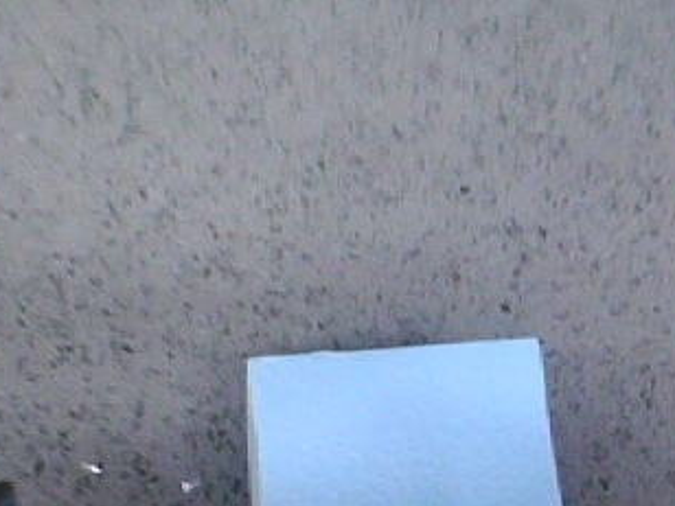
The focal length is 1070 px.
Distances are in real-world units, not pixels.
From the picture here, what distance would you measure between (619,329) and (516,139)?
6.2 cm

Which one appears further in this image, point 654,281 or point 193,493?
point 654,281

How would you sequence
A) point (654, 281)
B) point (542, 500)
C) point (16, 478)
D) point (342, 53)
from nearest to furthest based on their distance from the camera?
point (542, 500) < point (16, 478) < point (654, 281) < point (342, 53)

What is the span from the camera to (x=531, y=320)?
28.5 centimetres

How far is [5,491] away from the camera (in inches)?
3.97

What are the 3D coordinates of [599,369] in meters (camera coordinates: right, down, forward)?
(0.069, 0.031, 0.282)

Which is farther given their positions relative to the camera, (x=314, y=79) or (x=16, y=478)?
(x=314, y=79)

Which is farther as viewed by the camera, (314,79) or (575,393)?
(314,79)

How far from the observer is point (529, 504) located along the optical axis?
0.676 feet

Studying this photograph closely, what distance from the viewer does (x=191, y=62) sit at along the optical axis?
30.8 centimetres

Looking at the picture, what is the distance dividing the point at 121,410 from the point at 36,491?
0.091 feet

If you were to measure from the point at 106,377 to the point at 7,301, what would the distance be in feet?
0.11

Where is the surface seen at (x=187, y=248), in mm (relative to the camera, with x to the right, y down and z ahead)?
(-40, -1, 286)

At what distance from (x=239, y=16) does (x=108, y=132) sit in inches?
2.06

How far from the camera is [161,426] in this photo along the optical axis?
0.879ft

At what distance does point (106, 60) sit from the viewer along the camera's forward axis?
1.005 ft

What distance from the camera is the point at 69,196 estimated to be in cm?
28.9

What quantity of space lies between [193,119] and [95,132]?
0.088ft

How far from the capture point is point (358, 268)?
0.29 metres

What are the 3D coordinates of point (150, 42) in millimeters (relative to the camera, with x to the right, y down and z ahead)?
(-53, -60, 309)

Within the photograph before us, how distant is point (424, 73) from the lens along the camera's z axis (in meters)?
0.31

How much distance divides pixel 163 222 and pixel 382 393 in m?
0.10

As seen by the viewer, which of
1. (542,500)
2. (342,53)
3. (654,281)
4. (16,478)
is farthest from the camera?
(342,53)
